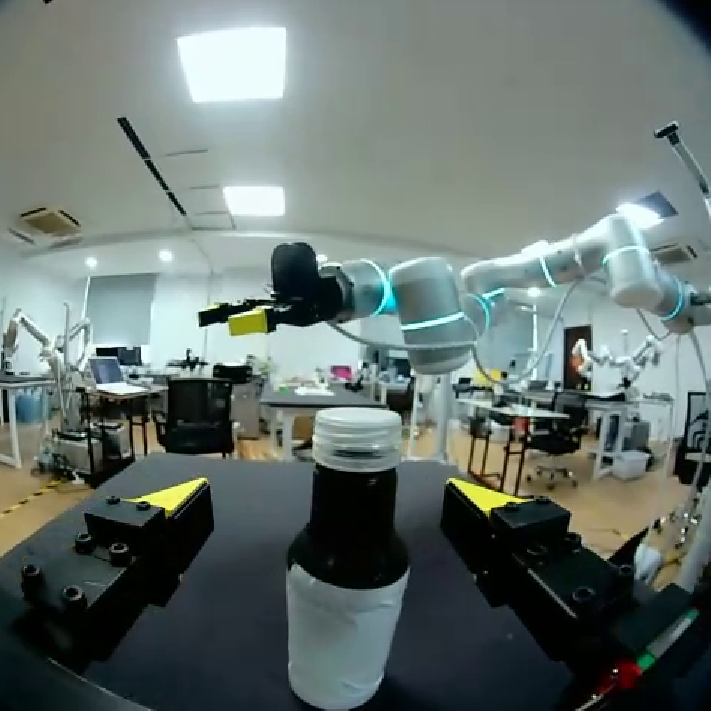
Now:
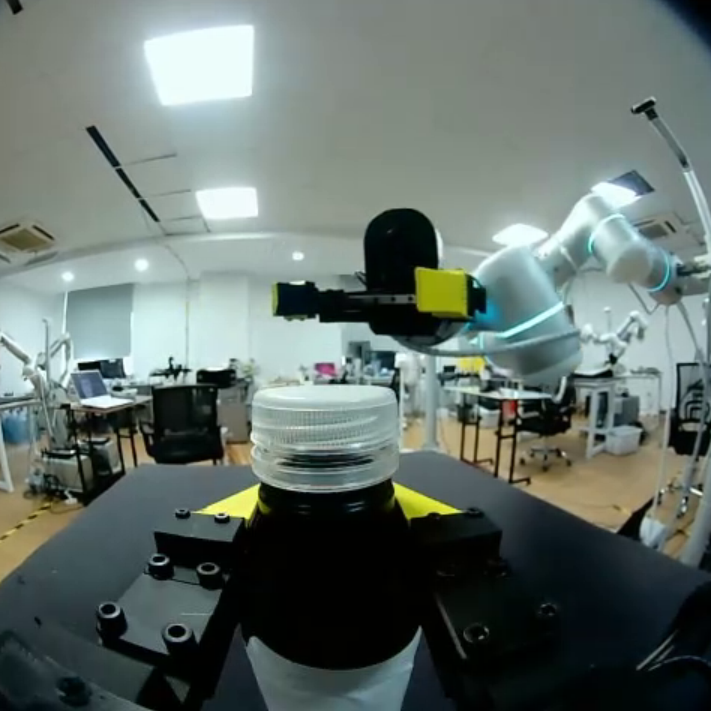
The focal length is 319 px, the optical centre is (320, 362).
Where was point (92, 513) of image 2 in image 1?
[104, 494]
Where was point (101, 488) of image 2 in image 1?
[110, 472]
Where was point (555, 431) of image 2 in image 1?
[564, 451]
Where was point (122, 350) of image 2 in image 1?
[140, 338]
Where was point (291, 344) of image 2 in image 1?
[309, 344]
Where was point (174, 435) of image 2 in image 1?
[187, 426]
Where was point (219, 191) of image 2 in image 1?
[247, 189]
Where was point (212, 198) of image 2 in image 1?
[239, 195]
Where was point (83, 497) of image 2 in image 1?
[91, 479]
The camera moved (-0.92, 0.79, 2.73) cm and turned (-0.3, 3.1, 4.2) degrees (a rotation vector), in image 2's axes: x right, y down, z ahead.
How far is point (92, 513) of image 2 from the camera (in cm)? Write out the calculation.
In image 1: (104, 494)
Lens distortion: too large to triangulate
Depth ≈ 33.1 cm
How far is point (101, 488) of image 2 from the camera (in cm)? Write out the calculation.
In image 1: (110, 472)
Lens distortion: too large to triangulate
Depth ≈ 179.1 cm
